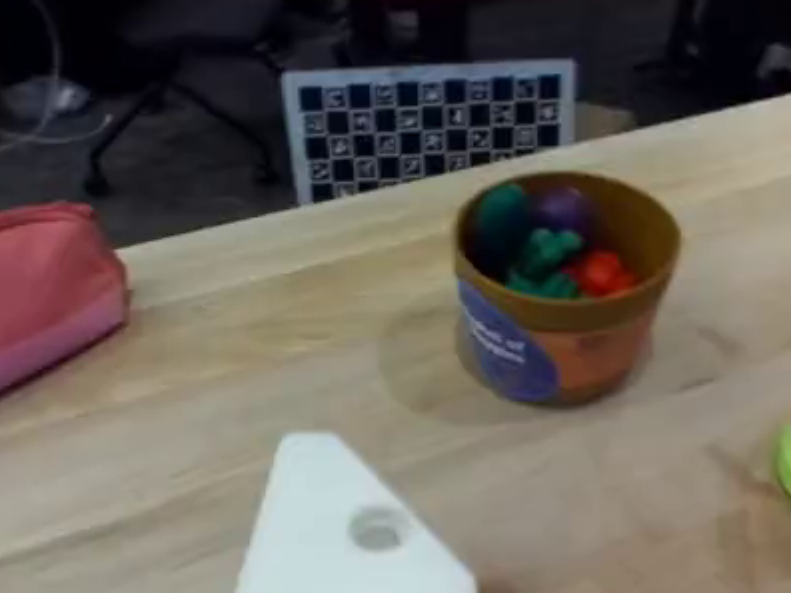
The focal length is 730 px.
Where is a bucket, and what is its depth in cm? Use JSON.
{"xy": [550, 348], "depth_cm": 42.8}
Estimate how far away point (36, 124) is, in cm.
284.8
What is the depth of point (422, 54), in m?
1.660
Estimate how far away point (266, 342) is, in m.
0.525
